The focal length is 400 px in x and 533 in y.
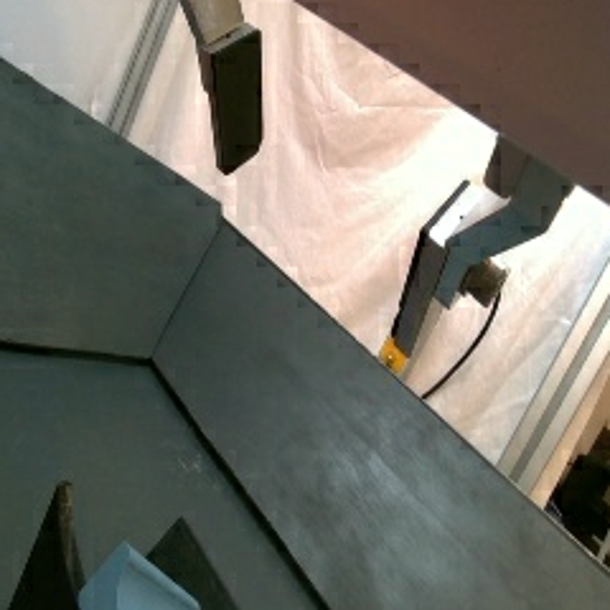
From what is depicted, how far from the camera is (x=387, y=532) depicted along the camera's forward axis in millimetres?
374

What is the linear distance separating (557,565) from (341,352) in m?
0.260

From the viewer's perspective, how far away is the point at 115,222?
45.1 cm

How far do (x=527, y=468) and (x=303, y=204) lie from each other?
1.431 ft

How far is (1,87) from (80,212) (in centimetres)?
10.5

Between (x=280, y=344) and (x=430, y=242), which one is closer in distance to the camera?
(x=430, y=242)

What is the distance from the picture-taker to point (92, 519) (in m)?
0.269

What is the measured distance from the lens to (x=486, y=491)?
0.401 meters

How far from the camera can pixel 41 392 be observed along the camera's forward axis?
330mm

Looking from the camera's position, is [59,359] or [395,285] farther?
[395,285]

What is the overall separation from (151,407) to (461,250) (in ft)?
1.257

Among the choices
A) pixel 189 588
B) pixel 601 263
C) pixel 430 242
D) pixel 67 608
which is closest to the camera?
pixel 430 242

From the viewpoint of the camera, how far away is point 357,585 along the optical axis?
0.348 meters

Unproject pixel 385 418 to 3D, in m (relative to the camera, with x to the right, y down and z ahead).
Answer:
(0.088, 0.094, 0.442)

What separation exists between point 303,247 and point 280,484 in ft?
1.129

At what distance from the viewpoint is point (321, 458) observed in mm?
411

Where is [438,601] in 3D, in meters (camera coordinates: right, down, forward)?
(0.115, 0.192, 0.344)

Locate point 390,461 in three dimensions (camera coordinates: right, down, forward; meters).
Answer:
(0.088, 0.122, 0.414)

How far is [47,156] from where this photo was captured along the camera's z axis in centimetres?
39.0

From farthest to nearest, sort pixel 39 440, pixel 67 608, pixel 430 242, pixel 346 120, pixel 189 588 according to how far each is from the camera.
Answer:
pixel 346 120 > pixel 39 440 > pixel 189 588 > pixel 67 608 > pixel 430 242

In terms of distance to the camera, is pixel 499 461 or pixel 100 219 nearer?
pixel 100 219

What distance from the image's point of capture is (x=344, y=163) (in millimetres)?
665

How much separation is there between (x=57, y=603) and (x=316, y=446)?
0.922 feet
